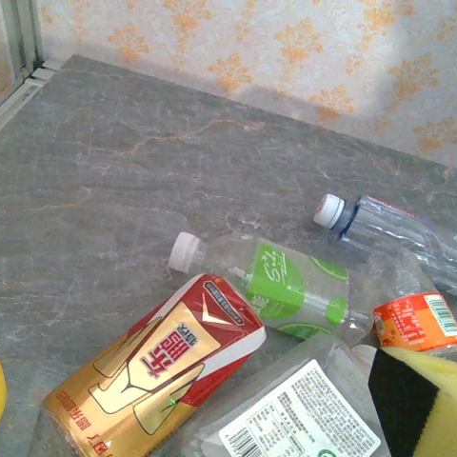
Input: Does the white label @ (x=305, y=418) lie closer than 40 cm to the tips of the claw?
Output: yes
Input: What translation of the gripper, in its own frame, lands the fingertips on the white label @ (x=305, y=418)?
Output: right 7.3 cm, down 13.1 cm, forward 8.6 cm
